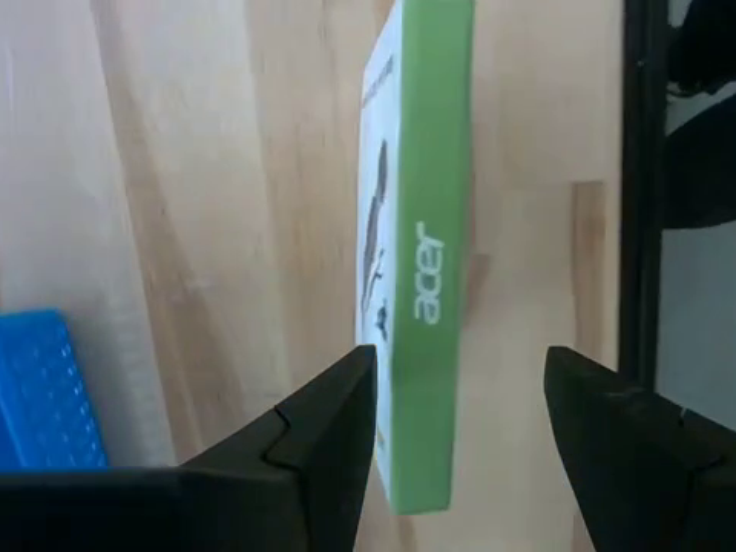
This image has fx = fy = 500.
[request] what depth is the flat green-and-white box at x=422, y=262 at
(Unit: centimeters) Round it. Tell me briefly.
[reply] 10 cm, roughly.
[request] In which direction and by how much should the end effector translate sideways to align with the flat green-and-white box at x=422, y=262? (Unit: centimeters) Round it. Tell me briefly.
[reply] Just about 1 cm left.
